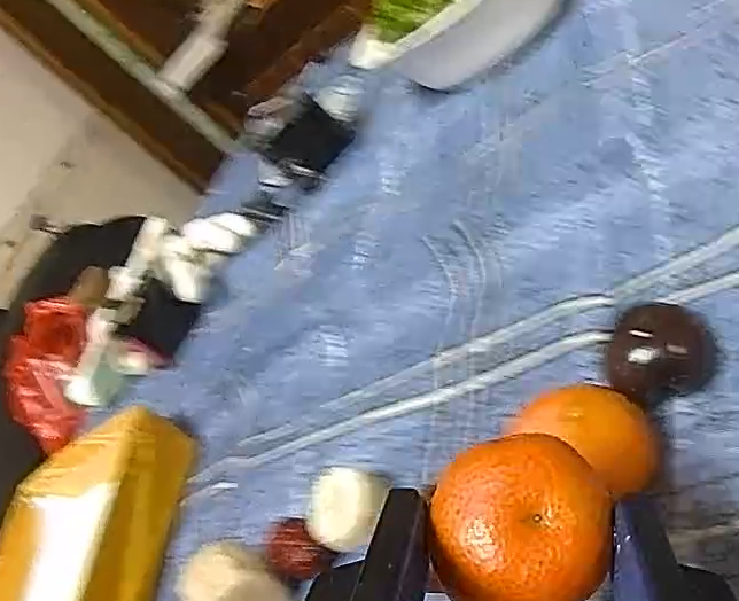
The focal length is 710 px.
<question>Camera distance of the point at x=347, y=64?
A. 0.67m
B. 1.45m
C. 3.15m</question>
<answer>A.</answer>
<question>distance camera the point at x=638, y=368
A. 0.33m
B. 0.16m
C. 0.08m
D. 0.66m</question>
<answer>B.</answer>
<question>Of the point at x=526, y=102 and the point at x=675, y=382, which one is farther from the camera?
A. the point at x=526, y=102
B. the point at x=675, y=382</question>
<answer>A.</answer>
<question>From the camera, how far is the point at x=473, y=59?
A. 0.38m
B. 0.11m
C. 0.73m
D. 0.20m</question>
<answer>A.</answer>
